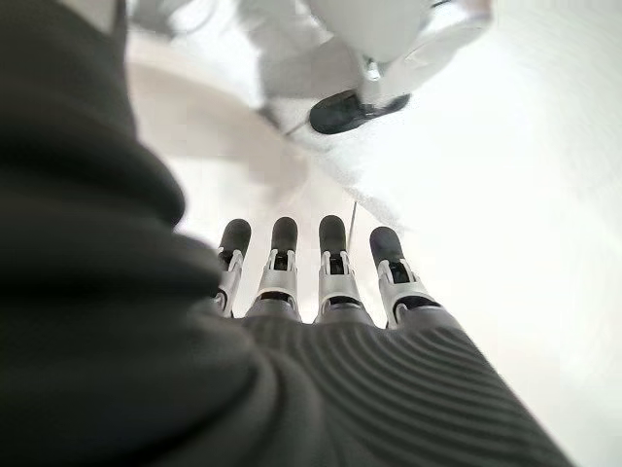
(1) How far is point (584, 329) away from point (579, 51), in cm?
Solution: 45.4
(2) How far is point (574, 118) away from point (481, 117), in cm?
Solution: 14.9
(3) How far is point (537, 368) away from point (480, 87), in cm?
Solution: 48.4
